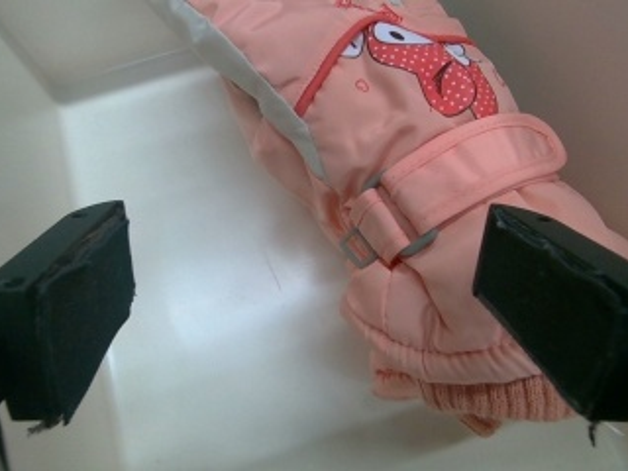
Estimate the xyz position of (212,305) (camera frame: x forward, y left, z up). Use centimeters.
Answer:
(19.6, 4.7, -3.2)

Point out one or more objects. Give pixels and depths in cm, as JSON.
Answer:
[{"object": "box floor", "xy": [185, 285], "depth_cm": 19.7}, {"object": "glove", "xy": [430, 167], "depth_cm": 12.0}]

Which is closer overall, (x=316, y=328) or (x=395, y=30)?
(x=395, y=30)

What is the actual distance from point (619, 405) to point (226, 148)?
7.49 inches

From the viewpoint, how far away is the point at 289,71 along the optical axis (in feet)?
0.42

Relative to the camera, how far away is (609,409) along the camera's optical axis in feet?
0.23

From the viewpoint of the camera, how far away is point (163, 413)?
0.18 meters

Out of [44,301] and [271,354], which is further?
[271,354]

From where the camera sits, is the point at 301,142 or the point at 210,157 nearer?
the point at 301,142

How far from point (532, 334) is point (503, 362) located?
0.04m

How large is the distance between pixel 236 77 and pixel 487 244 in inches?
3.63

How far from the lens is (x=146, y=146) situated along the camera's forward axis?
8.52 inches

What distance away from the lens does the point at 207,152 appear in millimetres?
218

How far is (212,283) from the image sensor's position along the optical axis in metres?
0.20

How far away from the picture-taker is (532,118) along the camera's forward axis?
0.13m

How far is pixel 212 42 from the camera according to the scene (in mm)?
134

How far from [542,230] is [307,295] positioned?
12.9 cm

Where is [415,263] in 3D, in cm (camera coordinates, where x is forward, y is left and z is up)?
(12.0, -2.7, -0.8)
